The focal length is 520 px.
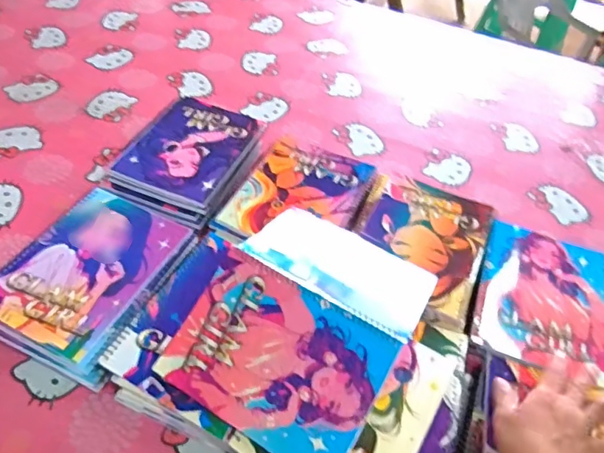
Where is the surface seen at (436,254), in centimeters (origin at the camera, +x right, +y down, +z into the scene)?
(16.4, 3.3, 64.9)

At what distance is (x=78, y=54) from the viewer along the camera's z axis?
3.084 feet

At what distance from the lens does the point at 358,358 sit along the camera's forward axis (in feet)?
1.654

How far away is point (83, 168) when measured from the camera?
0.756 metres

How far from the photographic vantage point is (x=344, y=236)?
653 millimetres

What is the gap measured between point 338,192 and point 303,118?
0.222 meters

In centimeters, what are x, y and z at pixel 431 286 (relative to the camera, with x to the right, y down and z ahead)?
(14.7, 6.8, 60.8)

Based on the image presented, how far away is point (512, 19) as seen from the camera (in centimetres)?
221.9

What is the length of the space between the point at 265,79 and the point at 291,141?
0.246m

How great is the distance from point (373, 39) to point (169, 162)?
1.963 ft

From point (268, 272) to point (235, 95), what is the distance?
465mm

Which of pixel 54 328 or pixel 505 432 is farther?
pixel 54 328

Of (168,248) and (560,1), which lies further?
(560,1)

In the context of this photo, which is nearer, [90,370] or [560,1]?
[90,370]

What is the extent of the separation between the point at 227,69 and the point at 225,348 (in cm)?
60.6

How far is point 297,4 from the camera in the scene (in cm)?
116.1

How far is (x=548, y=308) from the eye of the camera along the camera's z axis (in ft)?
2.030

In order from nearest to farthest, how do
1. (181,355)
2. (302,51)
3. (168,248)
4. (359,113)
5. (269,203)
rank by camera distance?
(181,355) → (168,248) → (269,203) → (359,113) → (302,51)

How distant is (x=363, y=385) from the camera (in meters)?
0.496

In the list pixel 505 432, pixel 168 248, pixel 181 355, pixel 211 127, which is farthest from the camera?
pixel 211 127

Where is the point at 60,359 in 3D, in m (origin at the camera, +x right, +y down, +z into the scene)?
(-0.243, 0.132, 0.524)

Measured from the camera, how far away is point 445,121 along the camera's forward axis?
2.994 ft

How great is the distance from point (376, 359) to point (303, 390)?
74 mm
